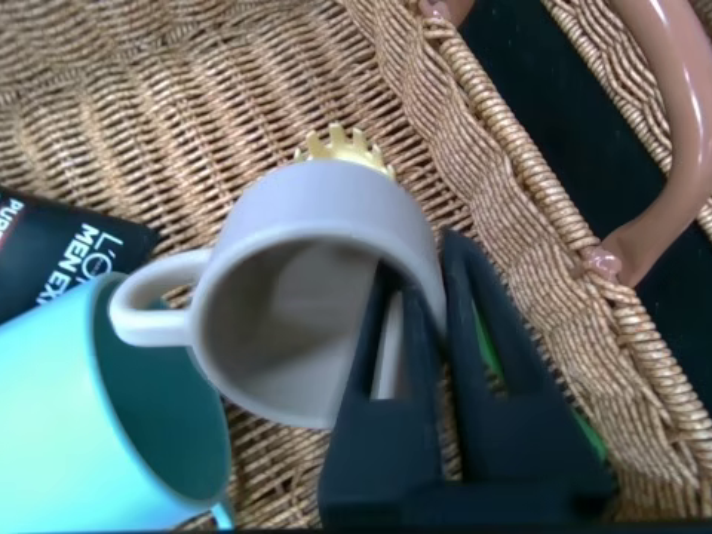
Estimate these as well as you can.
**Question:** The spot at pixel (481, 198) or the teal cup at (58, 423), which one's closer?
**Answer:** the teal cup at (58, 423)

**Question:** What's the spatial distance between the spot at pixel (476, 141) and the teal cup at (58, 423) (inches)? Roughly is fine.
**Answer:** roughly 6 in

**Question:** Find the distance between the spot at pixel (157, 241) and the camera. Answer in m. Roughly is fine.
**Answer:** roughly 0.21 m

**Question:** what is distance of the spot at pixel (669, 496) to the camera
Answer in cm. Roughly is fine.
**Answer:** roughly 15 cm

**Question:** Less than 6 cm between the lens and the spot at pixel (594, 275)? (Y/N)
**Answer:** N

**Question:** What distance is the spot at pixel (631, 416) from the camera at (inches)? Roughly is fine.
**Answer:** roughly 6 in

